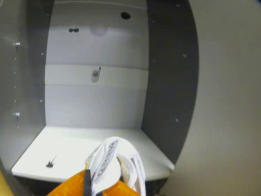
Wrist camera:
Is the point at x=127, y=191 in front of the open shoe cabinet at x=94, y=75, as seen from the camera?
Yes.
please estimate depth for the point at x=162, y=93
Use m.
~0.377 meters.
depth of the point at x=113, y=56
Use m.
~0.443 meters.
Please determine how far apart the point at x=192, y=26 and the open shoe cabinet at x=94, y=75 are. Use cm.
~31.8 centimeters.
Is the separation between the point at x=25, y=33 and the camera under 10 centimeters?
No.
